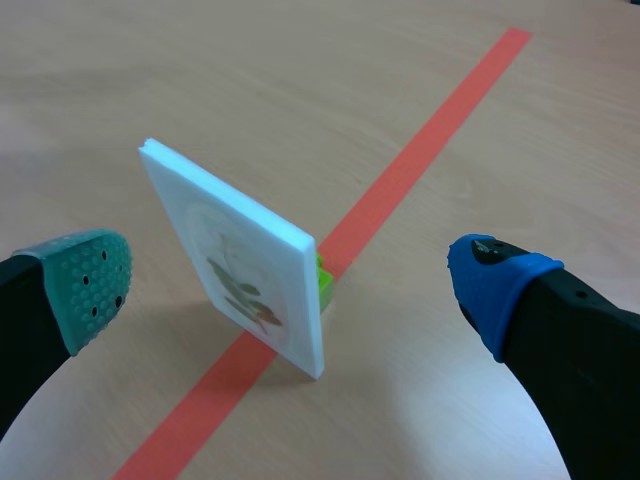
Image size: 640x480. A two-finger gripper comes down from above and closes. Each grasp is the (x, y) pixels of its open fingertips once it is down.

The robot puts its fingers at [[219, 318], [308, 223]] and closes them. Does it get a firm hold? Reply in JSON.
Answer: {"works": true}

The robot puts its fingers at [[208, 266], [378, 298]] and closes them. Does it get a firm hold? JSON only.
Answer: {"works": false, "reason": "finger_hits_object"}

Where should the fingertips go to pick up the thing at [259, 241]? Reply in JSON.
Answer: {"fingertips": [[148, 209], [349, 310]]}

